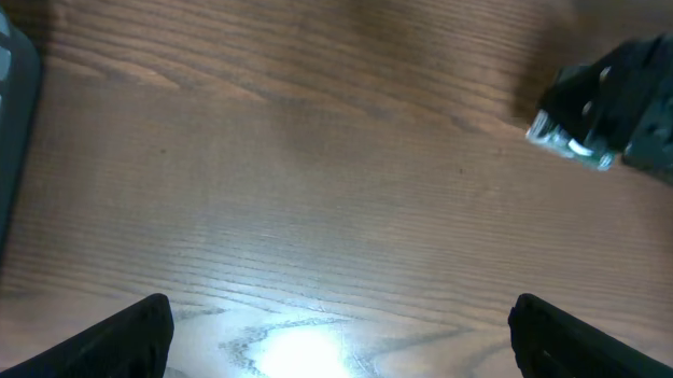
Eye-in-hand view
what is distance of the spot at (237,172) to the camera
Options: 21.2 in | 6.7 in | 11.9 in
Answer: 11.9 in
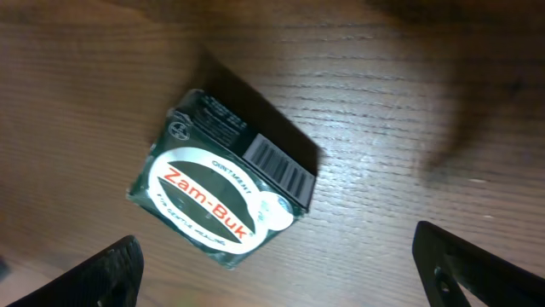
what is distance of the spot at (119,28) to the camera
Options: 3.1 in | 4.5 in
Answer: 4.5 in
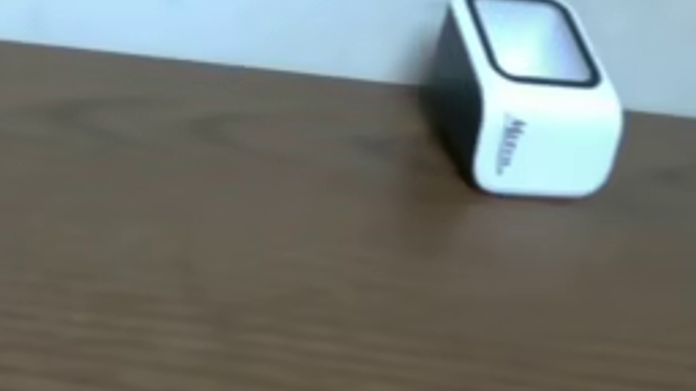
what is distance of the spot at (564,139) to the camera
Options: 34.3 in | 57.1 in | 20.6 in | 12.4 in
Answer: 20.6 in
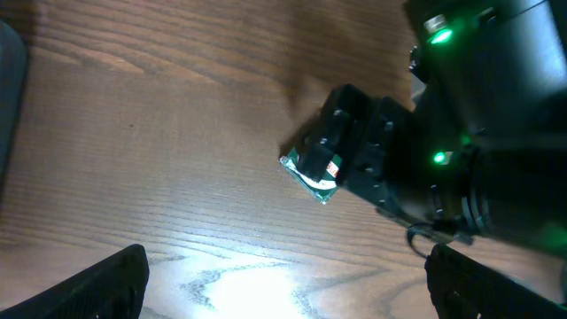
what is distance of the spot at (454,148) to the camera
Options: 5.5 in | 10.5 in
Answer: 5.5 in
